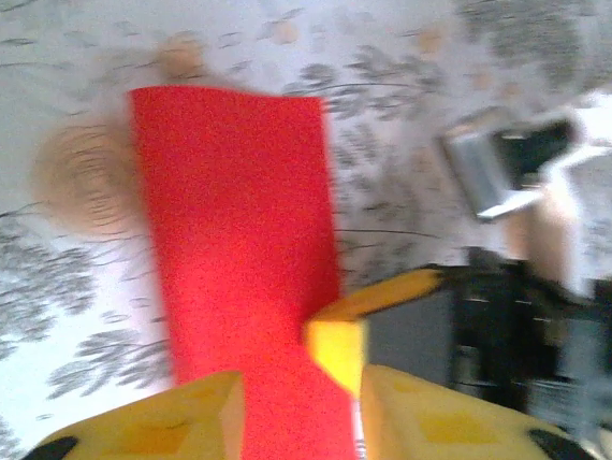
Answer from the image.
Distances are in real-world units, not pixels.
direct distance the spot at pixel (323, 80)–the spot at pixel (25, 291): 14.7 cm.
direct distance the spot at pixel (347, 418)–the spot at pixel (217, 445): 16.2 cm.
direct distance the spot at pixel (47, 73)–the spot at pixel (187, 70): 4.7 cm.
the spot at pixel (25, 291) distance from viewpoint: 13.5 cm.
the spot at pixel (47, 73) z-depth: 13.4 cm.
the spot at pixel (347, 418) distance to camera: 21.3 cm.
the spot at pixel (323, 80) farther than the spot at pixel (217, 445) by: 12.6 cm.
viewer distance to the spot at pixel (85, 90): 14.1 cm.
